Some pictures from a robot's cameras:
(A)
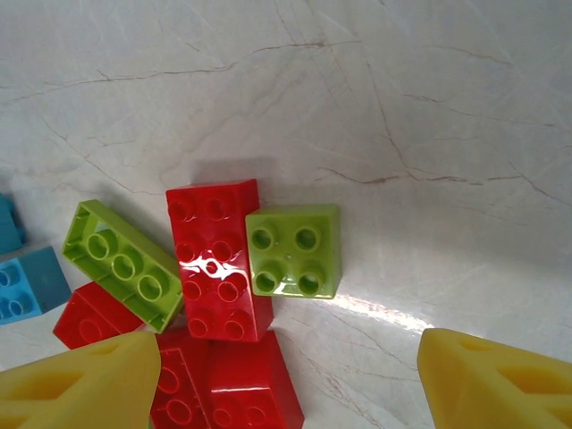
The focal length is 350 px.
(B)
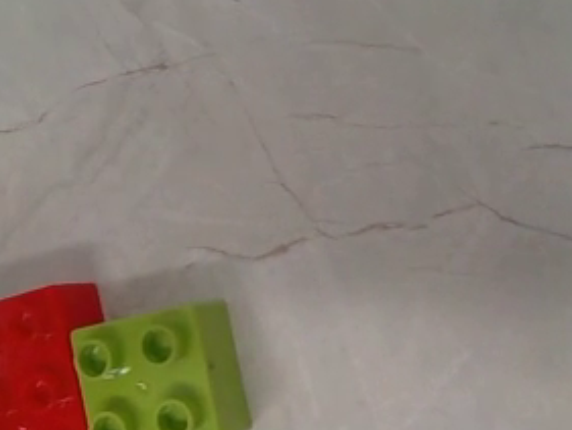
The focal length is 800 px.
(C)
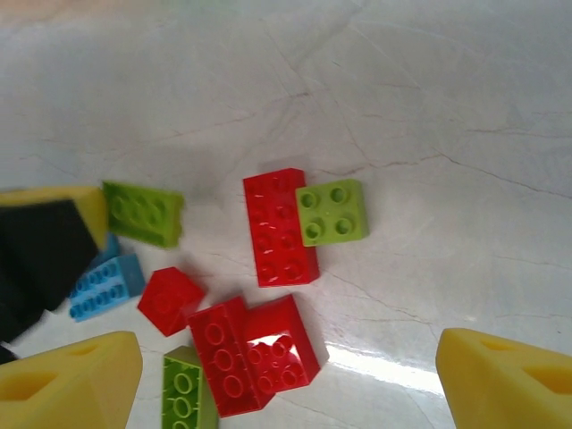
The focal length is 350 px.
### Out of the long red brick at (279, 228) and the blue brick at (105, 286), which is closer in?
long red brick

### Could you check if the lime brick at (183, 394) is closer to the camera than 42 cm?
yes

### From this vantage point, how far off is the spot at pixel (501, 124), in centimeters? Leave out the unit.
16.5

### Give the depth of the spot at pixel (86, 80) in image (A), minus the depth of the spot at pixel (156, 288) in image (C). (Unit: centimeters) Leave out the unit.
-6.9

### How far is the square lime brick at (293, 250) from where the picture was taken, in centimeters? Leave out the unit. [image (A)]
12.6

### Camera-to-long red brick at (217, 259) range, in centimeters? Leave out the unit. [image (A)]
13.5

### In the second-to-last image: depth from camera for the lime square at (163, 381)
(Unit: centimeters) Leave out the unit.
17.2

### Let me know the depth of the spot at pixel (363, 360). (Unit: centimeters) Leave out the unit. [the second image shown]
17.9

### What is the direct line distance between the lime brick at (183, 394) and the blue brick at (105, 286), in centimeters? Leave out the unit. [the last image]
9.5

